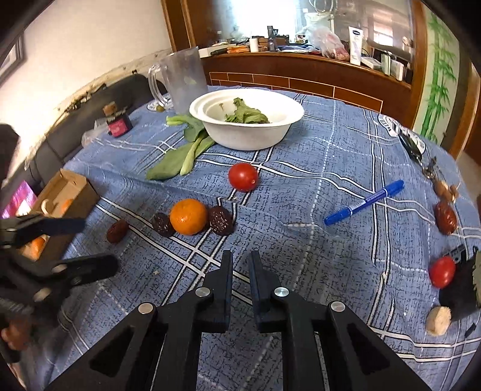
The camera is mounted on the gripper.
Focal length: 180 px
**Suppose a caption reads 'the tomato near (x=243, y=174) appears on the right side of the blue pen near (x=353, y=209)'. Is the caption in error?
a. yes b. no**
a. yes

**Which side of the blue pen near (x=353, y=209), right or left from the camera's view, can a gripper come in from sideways with no risk of bumping the tomato near (x=243, y=174)?
a. right b. left**
a. right

